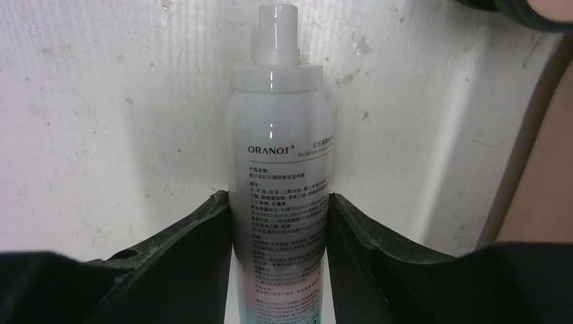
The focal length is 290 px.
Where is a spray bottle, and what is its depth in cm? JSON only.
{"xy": [280, 135], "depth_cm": 9.7}
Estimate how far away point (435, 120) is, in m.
0.15
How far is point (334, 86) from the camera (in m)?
0.14
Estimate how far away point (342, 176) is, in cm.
15.7
